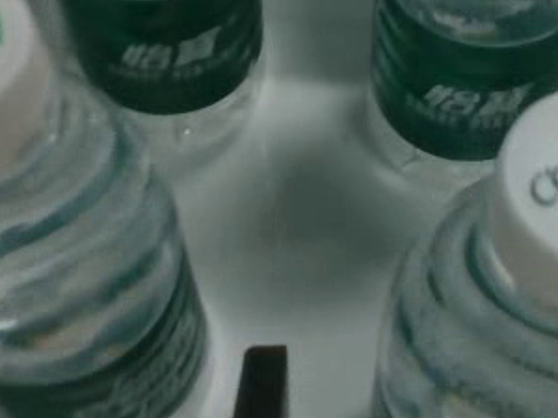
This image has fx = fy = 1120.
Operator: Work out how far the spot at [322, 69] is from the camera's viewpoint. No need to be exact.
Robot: about 40cm
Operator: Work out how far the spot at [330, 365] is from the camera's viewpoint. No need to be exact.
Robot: about 35cm
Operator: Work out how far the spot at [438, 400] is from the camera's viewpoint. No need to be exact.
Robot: about 22cm
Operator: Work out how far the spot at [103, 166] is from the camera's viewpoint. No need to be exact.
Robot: about 22cm
